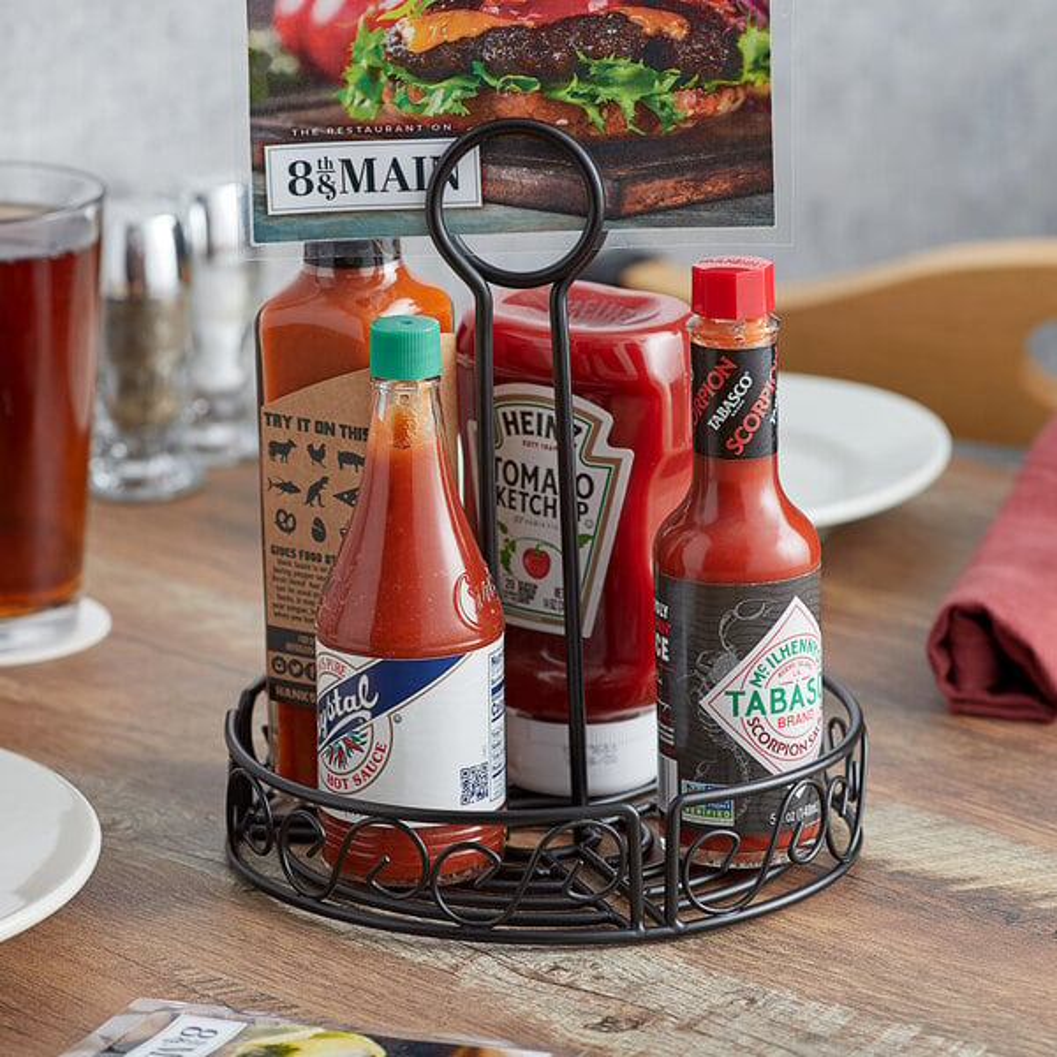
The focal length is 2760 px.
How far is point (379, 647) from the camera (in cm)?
70.0
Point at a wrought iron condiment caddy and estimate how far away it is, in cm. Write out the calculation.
Location: (578, 832)
Opposite edges: (480, 127), (571, 938)
Size in pixels = sqrt((571 - 480)**2 + (938 - 127)**2) = 816 px
Real size ~ 21.7 cm
Depth = focal length * real size / size in pixels = 2760 * 21.7 / 816 = 73.4 cm
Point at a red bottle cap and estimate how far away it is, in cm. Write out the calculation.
Location: (733, 288)
Opposite edges: (693, 289), (774, 286)
Size in pixels = sqrt((774 - 693)**2 + (289 - 286)**2) = 81 px
Real size ~ 2.1 cm
Depth = focal length * real size / size in pixels = 2760 * 2.1 / 81 = 71.6 cm
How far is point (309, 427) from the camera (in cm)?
75.2
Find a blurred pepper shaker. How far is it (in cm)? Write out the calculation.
Location: (143, 356)
Opposite edges: (140, 501), (147, 198)
Size in pixels = sqrt((147 - 140)**2 + (501 - 198)**2) = 303 px
Real size ~ 12.4 cm
Depth = focal length * real size / size in pixels = 2760 * 12.4 / 303 = 113.0 cm
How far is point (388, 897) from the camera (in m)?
0.724
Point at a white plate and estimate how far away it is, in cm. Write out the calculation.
Location: (855, 448)
Opposite edges: (779, 434), (946, 464)
Size in pixels = sqrt((946 - 779)**2 + (464 - 434)**2) = 170 px
Real size ~ 6.8 cm
Depth = focal length * real size / size in pixels = 2760 * 6.8 / 170 = 110.4 cm
